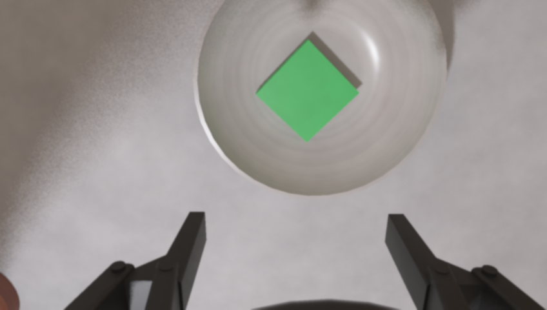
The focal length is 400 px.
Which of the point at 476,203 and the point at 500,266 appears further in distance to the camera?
the point at 500,266

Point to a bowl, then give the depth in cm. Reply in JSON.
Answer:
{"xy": [360, 49], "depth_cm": 30.3}

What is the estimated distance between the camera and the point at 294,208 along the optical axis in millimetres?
360

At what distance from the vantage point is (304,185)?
314 millimetres

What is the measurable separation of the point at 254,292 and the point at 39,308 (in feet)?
0.723

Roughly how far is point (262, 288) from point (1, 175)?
260 millimetres

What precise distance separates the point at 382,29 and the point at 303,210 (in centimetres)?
16.8

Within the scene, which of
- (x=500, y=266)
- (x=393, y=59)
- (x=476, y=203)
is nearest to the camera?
(x=393, y=59)

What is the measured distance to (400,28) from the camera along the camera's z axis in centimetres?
28.2

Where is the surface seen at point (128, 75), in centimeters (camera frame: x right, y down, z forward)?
(-11.5, -6.4, 31.5)

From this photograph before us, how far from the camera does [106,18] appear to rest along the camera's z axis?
0.981 ft

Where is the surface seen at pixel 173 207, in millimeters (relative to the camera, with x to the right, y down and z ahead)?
(-91, 48, 360)

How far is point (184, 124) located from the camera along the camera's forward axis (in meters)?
0.330

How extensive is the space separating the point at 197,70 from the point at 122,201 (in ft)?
0.516

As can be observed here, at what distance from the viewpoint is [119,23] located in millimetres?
300

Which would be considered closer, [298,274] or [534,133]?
[534,133]

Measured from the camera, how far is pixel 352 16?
29.2 cm

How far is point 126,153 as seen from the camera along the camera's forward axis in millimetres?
340

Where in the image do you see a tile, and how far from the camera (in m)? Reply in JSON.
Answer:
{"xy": [307, 91], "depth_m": 0.304}
